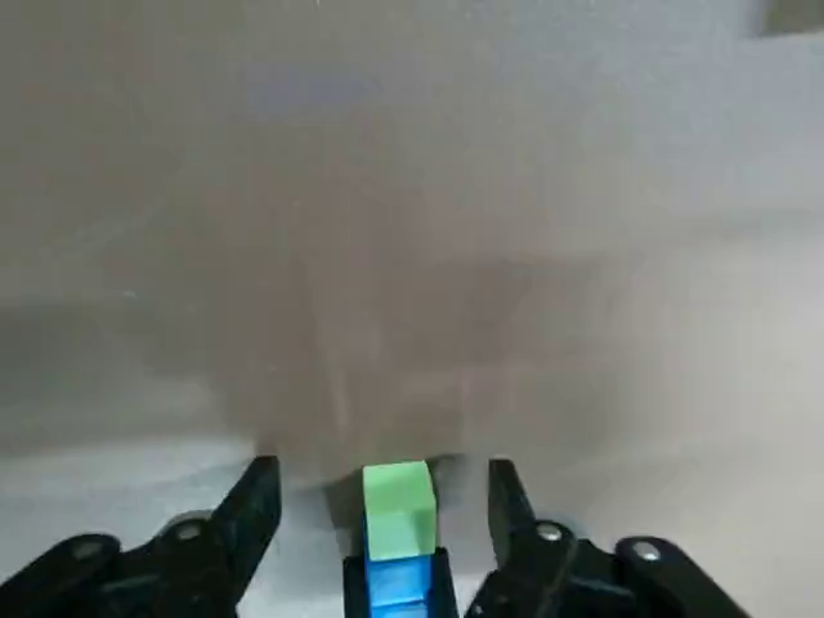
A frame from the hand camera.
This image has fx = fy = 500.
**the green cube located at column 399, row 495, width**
0.8 in

